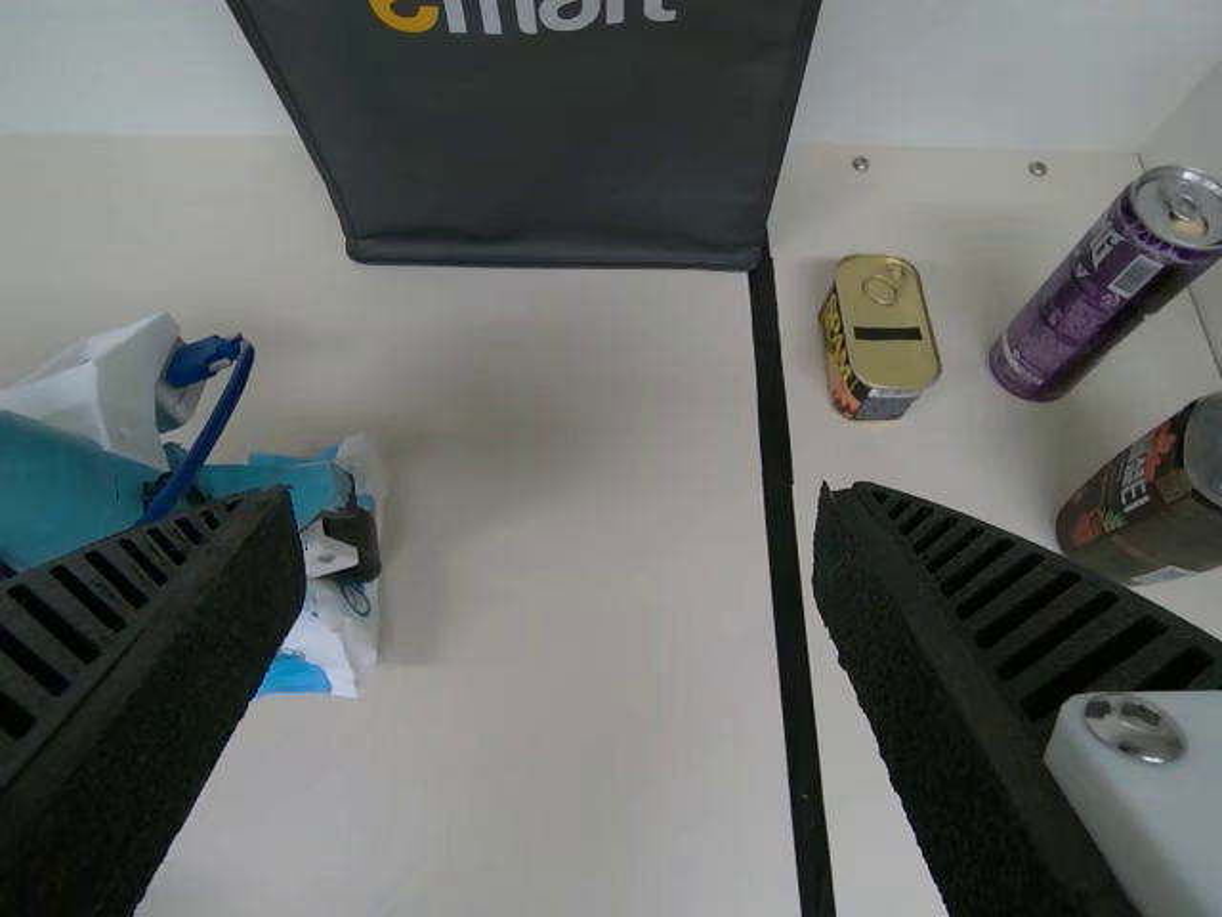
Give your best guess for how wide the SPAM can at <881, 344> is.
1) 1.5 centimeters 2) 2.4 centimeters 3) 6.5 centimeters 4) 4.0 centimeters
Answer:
3)
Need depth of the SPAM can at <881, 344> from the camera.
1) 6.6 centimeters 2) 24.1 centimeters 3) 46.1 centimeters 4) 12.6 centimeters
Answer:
3)
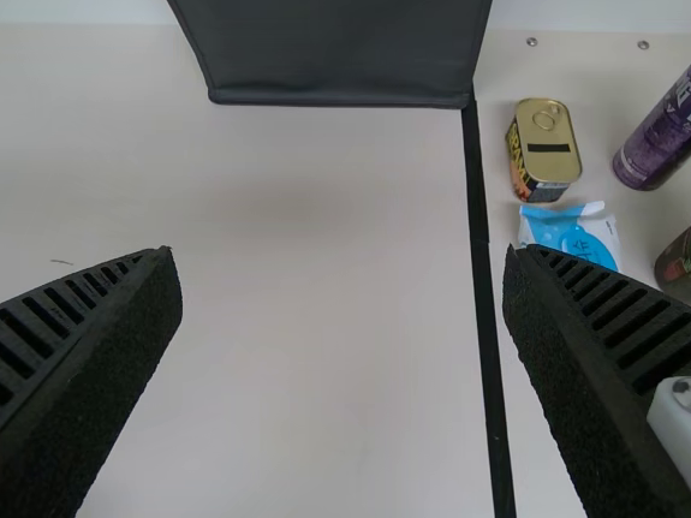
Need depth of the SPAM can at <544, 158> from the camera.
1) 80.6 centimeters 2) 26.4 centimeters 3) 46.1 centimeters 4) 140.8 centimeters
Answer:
3)
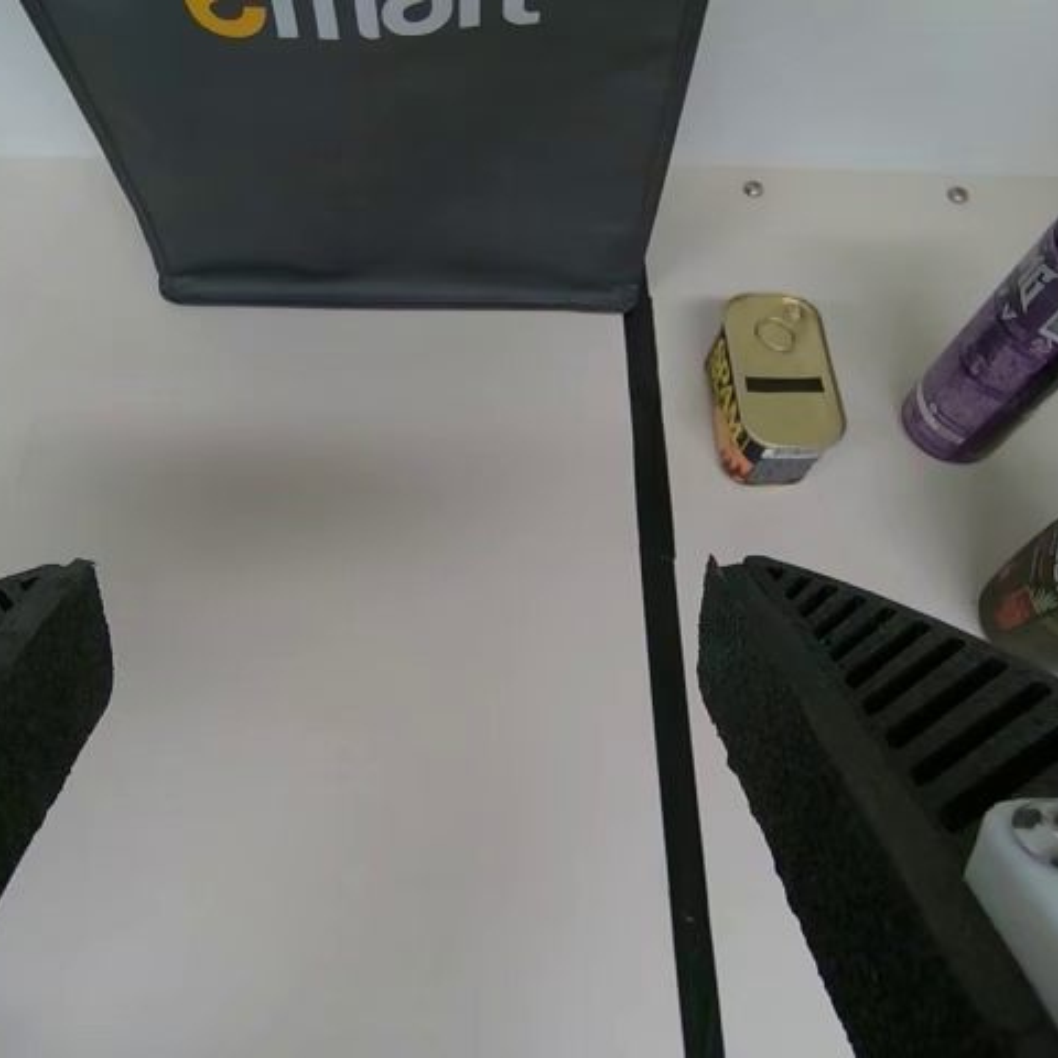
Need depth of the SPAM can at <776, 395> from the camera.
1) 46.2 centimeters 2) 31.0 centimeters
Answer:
1)
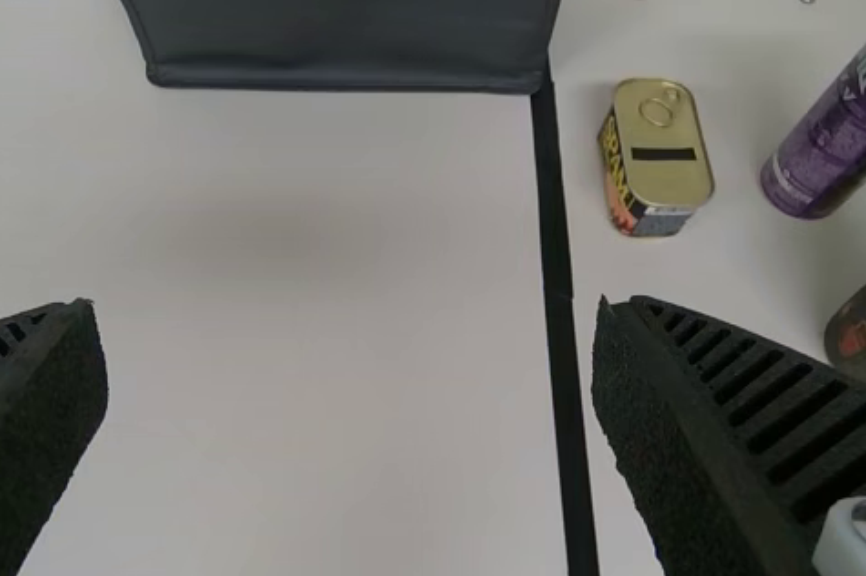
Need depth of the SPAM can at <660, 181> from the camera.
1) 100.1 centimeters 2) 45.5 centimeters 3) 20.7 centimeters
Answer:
2)
